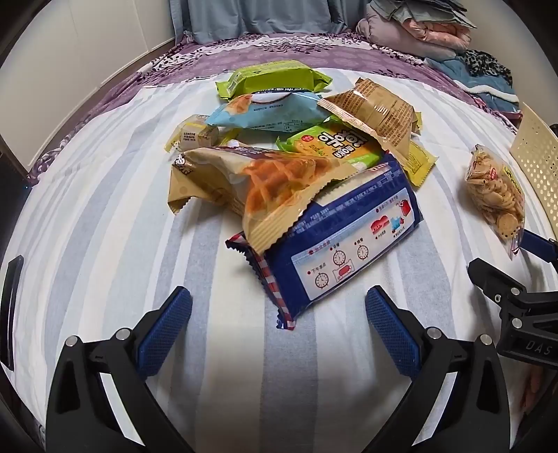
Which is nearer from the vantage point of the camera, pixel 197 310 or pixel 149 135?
pixel 197 310

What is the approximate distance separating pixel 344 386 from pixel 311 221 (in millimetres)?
82

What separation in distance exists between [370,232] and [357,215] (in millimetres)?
12

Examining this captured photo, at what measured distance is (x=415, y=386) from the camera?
3.9 centimetres

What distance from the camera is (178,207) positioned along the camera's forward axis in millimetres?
119

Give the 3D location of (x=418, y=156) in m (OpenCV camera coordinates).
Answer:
(0.123, -0.062, 0.149)

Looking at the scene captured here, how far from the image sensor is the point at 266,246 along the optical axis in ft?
0.28

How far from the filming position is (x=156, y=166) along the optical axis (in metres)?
0.18

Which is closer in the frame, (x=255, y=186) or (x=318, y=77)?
(x=255, y=186)

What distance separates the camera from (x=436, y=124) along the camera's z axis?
0.668ft

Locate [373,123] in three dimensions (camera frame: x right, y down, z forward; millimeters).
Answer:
(72, -78, 134)

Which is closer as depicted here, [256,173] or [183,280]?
[256,173]

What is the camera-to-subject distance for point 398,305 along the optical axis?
0.10 metres

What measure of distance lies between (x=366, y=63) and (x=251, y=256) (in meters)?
0.83

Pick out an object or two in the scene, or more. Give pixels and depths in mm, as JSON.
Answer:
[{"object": "brown packet", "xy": [377, 112], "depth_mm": 131}, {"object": "green packet", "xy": [272, 78], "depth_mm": 219}, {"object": "light blue packet", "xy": [265, 112], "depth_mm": 163}, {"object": "waffle packet", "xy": [265, 188], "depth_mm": 86}, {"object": "yellow-green packet", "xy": [335, 146], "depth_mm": 140}]

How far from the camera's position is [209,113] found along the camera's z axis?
0.763 feet

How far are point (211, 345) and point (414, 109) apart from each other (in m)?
0.35

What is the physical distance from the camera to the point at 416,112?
0.20 m
